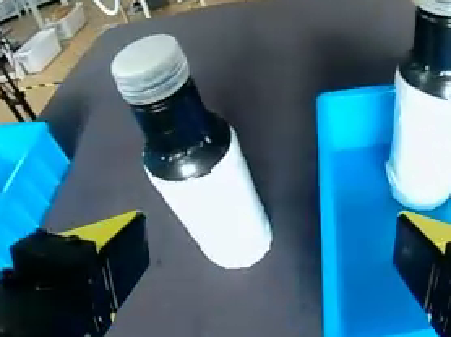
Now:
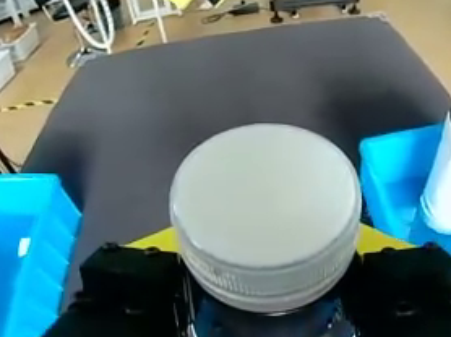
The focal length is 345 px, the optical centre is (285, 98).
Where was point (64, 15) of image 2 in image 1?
out of view
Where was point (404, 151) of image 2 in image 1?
[369, 111]
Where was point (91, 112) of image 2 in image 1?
[100, 75]
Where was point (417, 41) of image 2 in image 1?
out of view
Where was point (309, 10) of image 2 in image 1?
out of view
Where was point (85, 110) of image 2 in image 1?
[95, 74]
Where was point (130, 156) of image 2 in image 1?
[123, 113]
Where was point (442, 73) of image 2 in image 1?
out of view
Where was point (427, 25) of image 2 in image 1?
out of view
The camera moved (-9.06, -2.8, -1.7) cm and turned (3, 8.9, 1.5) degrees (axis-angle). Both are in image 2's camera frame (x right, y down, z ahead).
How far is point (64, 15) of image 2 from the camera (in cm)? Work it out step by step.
Match in image 1: out of view, so can't triangulate
Estimated depth ≈ 208.7 cm
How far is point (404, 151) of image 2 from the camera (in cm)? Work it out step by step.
Match in image 1: (369, 111)
Lens distortion: too large to triangulate
Estimated depth ≈ 34.4 cm
